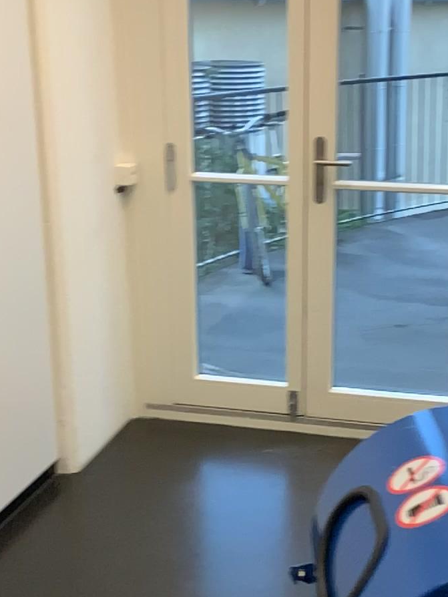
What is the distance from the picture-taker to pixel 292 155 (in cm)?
373

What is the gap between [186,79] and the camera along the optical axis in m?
3.90

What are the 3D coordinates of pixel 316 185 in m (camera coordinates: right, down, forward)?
(0.33, -0.40, 3.73)

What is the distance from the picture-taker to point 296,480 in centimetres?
357

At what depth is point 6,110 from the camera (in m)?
3.20

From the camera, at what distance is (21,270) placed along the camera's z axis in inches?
132

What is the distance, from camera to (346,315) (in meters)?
4.57

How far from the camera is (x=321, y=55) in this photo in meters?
3.61

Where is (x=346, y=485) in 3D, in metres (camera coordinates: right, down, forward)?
(0.14, 0.21, 1.20)

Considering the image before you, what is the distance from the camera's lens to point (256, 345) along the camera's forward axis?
4233mm

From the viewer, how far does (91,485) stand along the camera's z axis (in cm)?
357

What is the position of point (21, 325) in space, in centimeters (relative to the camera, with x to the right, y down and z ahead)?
(-63, 9, 337)
